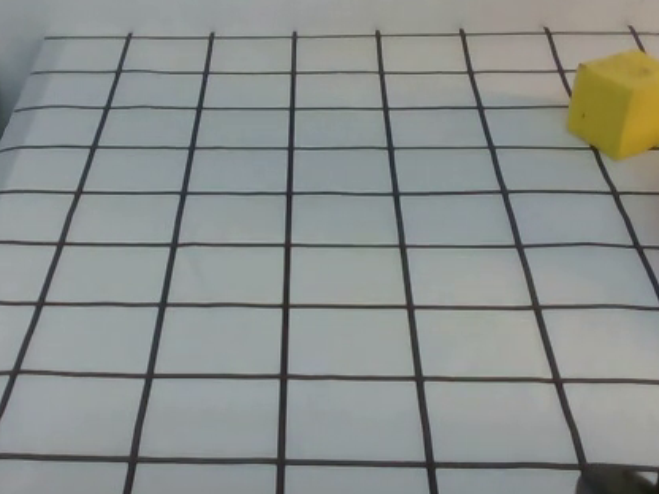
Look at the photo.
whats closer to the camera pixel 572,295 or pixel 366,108 Pixel 572,295.
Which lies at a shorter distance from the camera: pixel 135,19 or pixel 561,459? Pixel 561,459.
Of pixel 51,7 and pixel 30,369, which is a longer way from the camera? Pixel 51,7.
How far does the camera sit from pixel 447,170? 54.3 cm.
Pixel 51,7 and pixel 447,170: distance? 29.7 cm.
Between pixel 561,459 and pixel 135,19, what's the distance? 42.7 cm.
